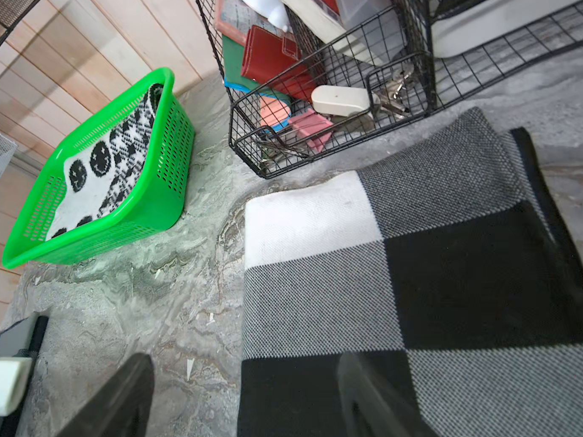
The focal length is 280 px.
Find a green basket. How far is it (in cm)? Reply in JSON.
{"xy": [167, 162], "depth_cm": 39.6}
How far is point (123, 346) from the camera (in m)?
0.377
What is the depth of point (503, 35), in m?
0.256
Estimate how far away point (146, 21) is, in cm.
53.1
